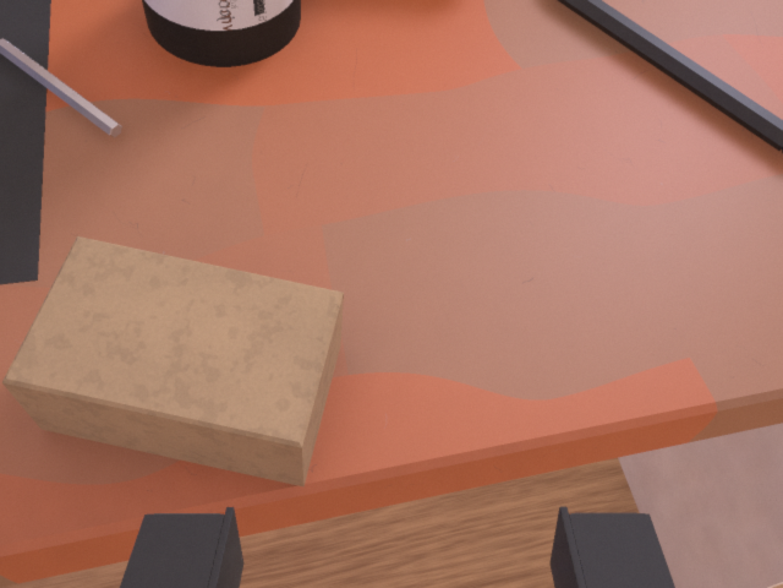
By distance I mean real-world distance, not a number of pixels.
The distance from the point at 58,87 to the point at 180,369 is 12.1 cm.
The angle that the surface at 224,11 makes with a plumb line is 0 deg.
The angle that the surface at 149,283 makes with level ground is 0 deg.
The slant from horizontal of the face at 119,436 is 90 deg.
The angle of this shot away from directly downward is 32 deg.
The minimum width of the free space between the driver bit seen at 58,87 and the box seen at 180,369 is 5.5 cm.
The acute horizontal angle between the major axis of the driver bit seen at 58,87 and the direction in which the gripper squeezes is 39 deg.
